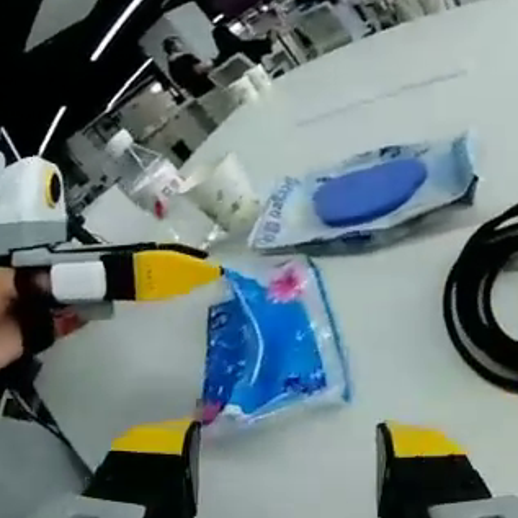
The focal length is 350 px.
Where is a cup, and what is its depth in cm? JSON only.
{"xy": [219, 187], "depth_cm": 33.8}
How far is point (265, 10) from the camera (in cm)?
283.3
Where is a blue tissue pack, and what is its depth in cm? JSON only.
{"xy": [273, 340], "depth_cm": 23.3}
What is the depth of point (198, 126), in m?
4.38
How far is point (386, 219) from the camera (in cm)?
24.5
